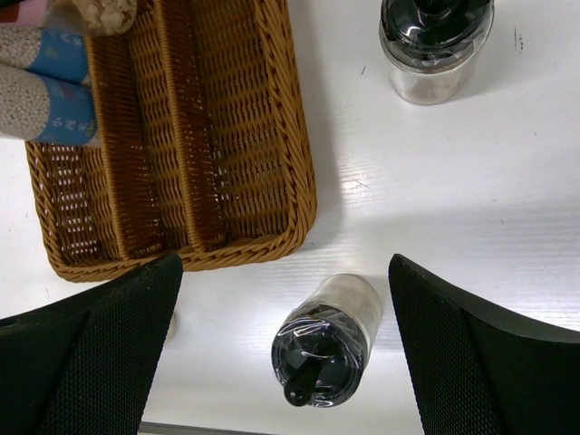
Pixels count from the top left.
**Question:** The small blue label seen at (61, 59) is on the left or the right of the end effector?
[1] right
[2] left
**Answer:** 2

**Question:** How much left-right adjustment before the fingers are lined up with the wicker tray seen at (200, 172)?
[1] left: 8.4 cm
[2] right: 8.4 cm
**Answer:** 1

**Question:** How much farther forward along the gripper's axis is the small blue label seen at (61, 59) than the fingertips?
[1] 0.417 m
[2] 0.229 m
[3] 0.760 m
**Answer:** 2

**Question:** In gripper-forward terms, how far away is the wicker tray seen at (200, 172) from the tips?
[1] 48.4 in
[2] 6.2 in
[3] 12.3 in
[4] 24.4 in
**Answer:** 2

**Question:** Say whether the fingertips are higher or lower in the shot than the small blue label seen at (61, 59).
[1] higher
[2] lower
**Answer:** 2

